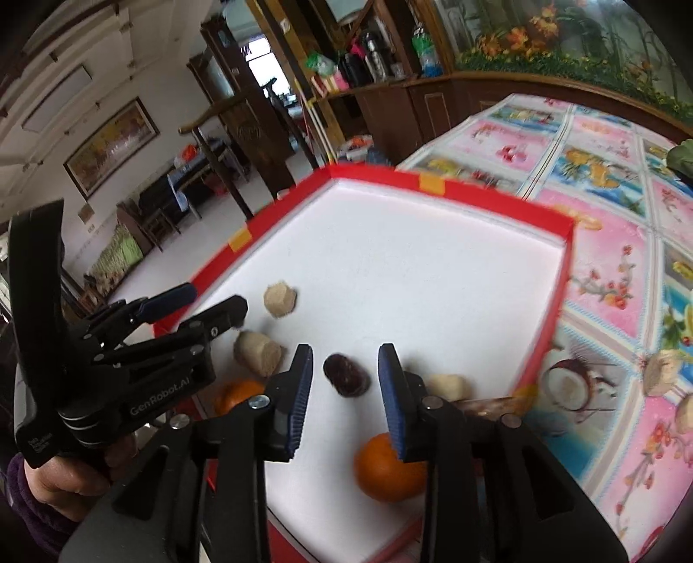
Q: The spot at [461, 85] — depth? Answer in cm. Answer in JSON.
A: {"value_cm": 94.5}
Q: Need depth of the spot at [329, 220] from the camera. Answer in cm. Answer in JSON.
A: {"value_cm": 25.4}
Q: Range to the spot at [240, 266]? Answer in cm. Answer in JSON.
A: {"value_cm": 25.9}
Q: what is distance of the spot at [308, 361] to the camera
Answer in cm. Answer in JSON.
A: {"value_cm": 10.5}
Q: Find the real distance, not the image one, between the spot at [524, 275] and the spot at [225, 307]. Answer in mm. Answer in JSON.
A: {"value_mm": 193}
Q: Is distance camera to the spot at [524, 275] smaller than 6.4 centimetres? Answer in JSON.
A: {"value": false}
